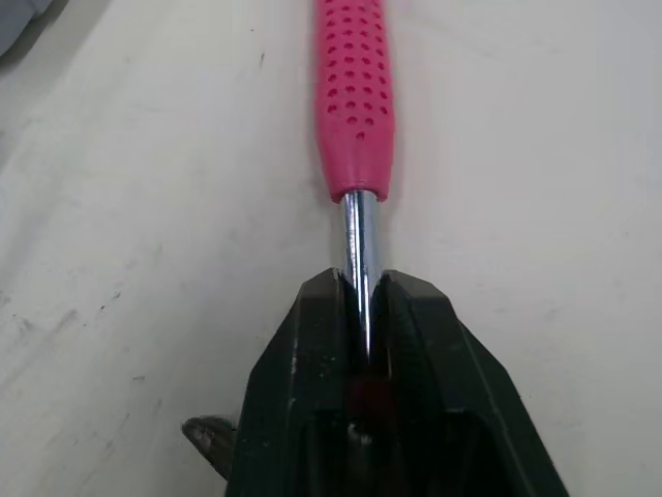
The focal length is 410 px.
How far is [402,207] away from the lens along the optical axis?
115 millimetres

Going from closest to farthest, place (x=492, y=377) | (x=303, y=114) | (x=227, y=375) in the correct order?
(x=492, y=377) → (x=227, y=375) → (x=303, y=114)

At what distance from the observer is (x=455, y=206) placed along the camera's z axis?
11.5cm

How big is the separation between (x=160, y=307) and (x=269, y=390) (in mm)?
54

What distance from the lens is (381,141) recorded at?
4.09 inches

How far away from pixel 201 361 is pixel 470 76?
0.12 m

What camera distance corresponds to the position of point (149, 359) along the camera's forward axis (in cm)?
9.9

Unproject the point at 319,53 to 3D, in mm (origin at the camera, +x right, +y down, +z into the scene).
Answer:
(-4, -56, 114)

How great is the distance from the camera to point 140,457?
0.09m

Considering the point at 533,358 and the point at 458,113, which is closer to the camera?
the point at 533,358

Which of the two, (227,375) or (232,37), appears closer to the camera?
(227,375)

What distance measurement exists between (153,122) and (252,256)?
5.3 cm

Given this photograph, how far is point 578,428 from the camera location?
0.315 ft

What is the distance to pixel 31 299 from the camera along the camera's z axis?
0.10 m

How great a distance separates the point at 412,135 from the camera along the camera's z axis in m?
0.12

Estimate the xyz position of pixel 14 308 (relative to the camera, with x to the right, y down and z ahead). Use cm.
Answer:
(-8.1, 1.4, 10.2)

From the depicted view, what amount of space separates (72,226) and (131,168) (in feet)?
0.07

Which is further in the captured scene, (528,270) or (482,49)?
(482,49)

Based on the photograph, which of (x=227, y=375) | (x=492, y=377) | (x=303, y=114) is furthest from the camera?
(x=303, y=114)

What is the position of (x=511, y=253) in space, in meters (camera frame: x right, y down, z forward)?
(0.050, 0.000, 0.111)

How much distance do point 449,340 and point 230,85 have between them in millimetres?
103

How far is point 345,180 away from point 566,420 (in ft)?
0.26

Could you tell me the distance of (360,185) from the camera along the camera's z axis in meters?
0.10
